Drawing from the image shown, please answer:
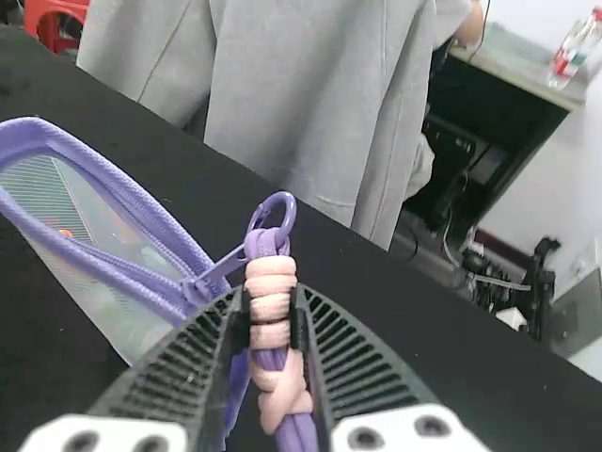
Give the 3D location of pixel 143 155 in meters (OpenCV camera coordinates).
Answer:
(-0.163, -0.071, 0.458)

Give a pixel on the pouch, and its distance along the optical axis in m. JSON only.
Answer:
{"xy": [84, 226], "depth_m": 0.184}

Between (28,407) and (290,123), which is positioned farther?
(290,123)

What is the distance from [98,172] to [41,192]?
0.026 m

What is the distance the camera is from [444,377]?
0.372m

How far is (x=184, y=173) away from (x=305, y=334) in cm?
37.2

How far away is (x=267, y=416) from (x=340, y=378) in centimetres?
4.4

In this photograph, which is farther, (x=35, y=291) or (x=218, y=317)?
(x=35, y=291)

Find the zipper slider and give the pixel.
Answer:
[202,282]

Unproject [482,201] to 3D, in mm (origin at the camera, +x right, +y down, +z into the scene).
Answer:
(699, -75, 1606)

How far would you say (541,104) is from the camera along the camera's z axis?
4.428ft

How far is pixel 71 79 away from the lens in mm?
515

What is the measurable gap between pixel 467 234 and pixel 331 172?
3.813 feet

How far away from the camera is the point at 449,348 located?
0.394m

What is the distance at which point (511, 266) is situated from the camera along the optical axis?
162.0 cm

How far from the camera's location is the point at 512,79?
1.273 metres

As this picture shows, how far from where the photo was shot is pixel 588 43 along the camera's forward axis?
1249 mm

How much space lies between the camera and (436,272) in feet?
4.957

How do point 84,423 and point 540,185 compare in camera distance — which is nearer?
point 84,423
